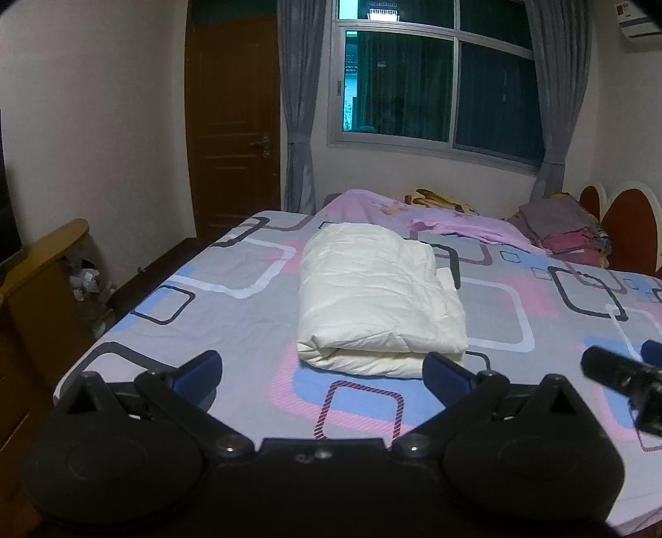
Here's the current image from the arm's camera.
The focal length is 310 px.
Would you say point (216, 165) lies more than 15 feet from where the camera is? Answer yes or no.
No
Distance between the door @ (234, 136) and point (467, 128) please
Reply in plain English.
~5.6 feet
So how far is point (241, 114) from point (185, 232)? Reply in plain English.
They're about 3.8 feet apart.
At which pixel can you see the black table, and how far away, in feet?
This photo doesn't show any black table.
